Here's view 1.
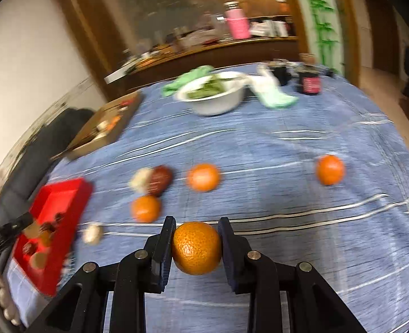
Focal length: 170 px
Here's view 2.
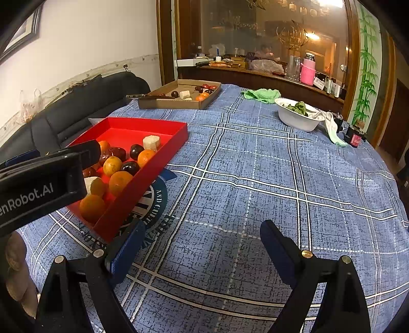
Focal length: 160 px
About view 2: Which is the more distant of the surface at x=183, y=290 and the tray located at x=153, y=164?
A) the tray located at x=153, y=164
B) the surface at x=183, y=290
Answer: A
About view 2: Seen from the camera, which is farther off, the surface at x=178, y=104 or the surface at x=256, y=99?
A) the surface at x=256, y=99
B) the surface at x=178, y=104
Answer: A
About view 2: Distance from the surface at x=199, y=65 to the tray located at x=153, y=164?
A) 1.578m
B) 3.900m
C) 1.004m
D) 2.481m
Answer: C
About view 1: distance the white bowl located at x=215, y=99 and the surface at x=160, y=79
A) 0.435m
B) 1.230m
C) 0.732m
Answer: C
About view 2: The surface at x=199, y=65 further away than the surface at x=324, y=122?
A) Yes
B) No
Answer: A
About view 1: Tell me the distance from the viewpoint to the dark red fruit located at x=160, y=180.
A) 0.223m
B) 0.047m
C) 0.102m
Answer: A
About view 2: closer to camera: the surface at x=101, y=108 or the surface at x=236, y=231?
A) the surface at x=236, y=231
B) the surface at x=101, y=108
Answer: A
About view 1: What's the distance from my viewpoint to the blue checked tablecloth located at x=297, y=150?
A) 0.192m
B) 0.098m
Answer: A
